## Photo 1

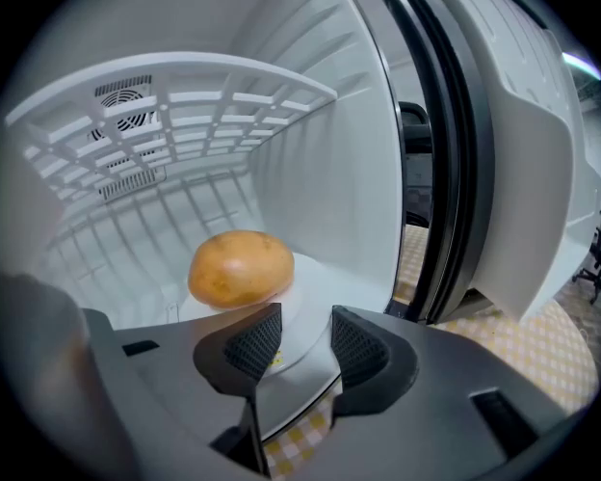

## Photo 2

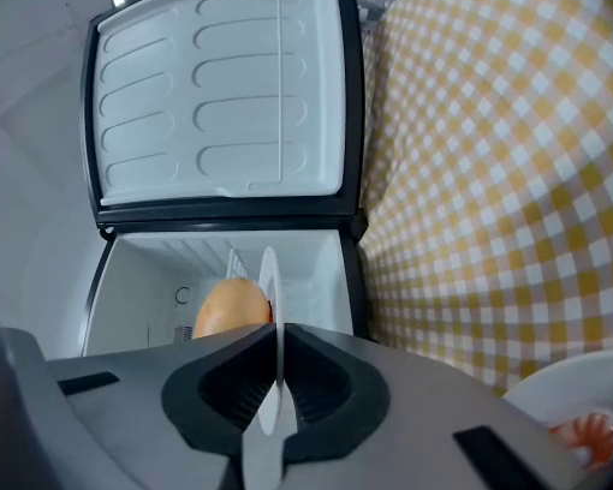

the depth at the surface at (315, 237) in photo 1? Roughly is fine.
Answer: It's about 18 centimeters away.
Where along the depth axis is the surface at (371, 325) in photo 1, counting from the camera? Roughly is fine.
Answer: Approximately 7 centimeters.
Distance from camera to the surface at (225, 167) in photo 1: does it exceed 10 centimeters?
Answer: Yes.
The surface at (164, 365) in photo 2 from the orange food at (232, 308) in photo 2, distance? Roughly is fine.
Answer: That's roughly 7 centimeters.
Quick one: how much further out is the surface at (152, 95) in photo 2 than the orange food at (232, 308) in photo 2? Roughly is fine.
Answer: Estimated 3 centimeters.
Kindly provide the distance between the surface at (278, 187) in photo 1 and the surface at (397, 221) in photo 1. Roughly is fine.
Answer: I'd say 14 centimeters.
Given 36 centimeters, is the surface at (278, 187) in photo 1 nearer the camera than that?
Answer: Yes.
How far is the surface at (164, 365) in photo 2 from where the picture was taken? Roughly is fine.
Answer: Around 5 centimeters.
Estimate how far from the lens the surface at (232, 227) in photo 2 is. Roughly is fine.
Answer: It's about 27 centimeters away.
